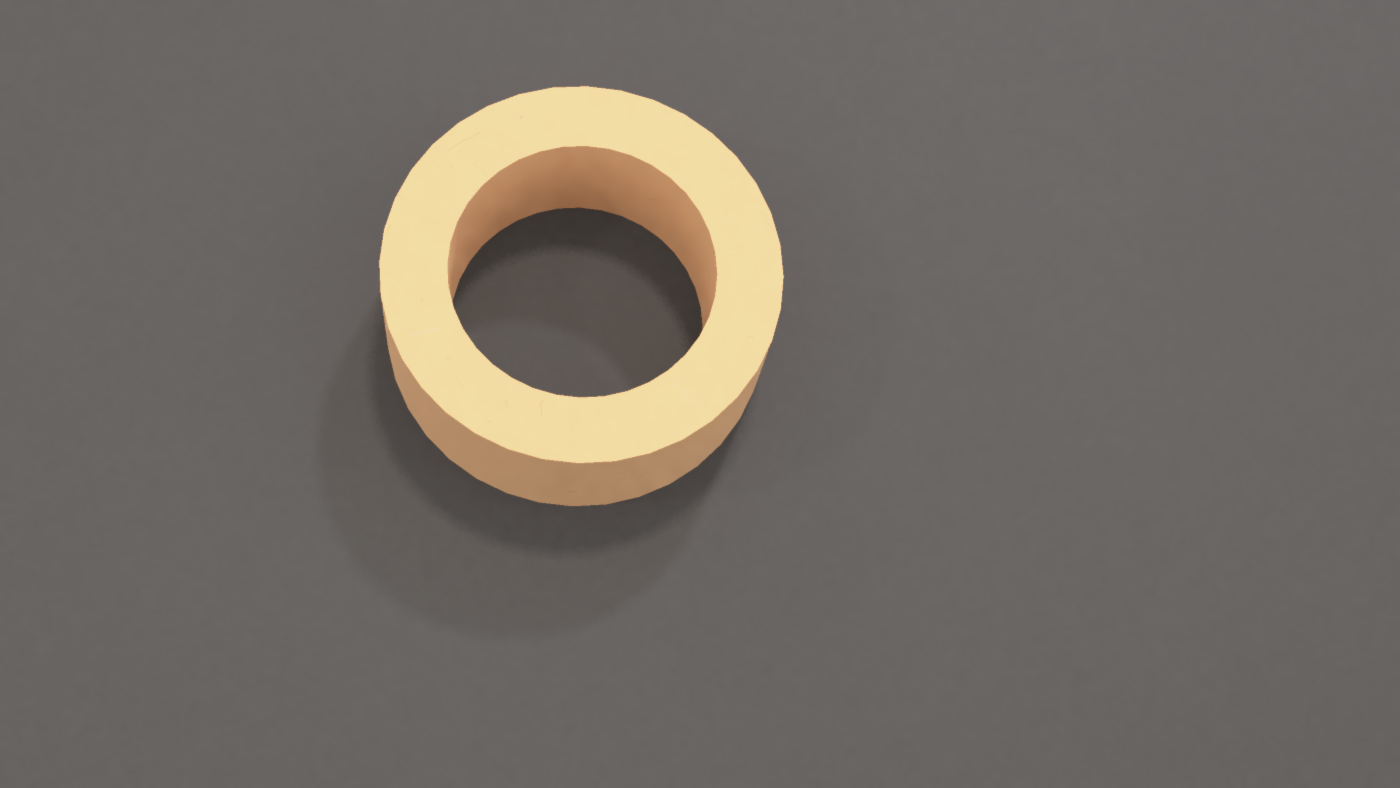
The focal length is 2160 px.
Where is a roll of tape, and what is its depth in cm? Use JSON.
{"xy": [609, 174], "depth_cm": 26.8}
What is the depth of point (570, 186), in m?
0.272
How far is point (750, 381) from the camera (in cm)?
25.5
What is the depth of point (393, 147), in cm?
27.9
